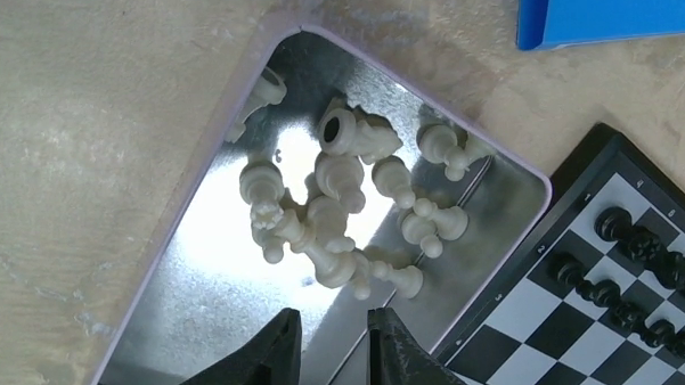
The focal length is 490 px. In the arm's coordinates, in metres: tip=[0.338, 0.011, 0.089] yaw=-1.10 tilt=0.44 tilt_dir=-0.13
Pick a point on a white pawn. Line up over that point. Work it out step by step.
White pawn: at (390, 173)
Going straight down, the gripper lands at: (309, 233)
Offset right in the image ≈ 0.036 m
Offset up in the image ≈ 0.020 m
Image right, in the arm's axes = (cos(yaw), sin(yaw)) = (cos(-1.10), sin(-1.10)) = (0.454, -0.891)
Image up, in the arm's axes = (-sin(yaw), cos(yaw)) = (0.891, 0.454)
Move = offset right * image right + offset up * image up = 0.036 * (0.454, -0.891) + 0.020 * (0.891, 0.454) = (0.034, -0.023) m
New position = tip + move = (0.338, 0.011) + (0.034, -0.023) = (0.372, -0.012) m
Length of the move = sqrt(0.034^2 + (-0.023)^2) = 0.041 m
Lined up already (within 0.02 m)? 0.041 >= 0.02, so no
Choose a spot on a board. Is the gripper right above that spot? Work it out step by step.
Board: at (535, 347)
Going straight down, the gripper lands at: (309, 233)
Offset right in the image ≈ 0.121 m
Offset up in the image ≈ -0.087 m
Image right, in the arm's axes = (cos(yaw), sin(yaw)) = (cos(-1.10), sin(-1.10)) = (0.454, -0.891)
Image up, in the arm's axes = (-sin(yaw), cos(yaw)) = (0.891, 0.454)
Move = offset right * image right + offset up * image up = 0.121 * (0.454, -0.891) + (-0.087) * (0.891, 0.454) = (-0.023, -0.147) m
New position = tip + move = (0.338, 0.011) + (-0.023, -0.147) = (0.315, -0.136) m
Length of the move = sqrt((-0.023)^2 + (-0.147)^2) = 0.149 m
Lined up (within 0.02 m)? 0.149 >= 0.02, so no
